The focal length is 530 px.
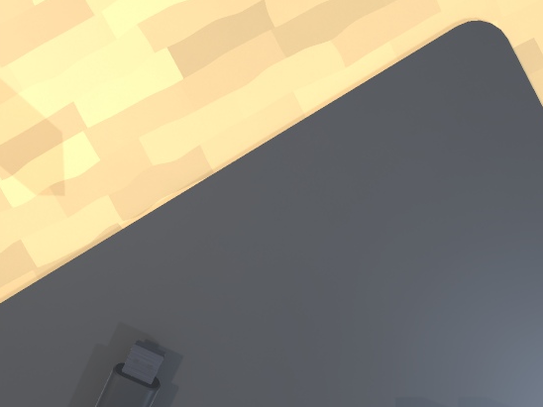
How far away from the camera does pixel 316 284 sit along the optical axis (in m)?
0.195

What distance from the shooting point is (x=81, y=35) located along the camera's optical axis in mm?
183

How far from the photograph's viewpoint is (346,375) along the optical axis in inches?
7.92

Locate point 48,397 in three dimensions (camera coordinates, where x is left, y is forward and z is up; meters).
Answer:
(0.086, 0.204, -0.075)

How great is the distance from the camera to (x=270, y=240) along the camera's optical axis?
7.59 inches

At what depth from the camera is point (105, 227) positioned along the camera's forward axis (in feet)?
0.636

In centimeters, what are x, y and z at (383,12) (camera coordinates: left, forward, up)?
(-3.9, 18.0, 6.6)

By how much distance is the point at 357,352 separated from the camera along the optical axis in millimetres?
200

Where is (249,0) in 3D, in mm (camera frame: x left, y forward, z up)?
(8, 180, 70)

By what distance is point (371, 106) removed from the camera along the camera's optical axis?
0.605 feet

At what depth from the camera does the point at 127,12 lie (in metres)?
0.181

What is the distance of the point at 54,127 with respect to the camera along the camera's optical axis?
0.188 meters
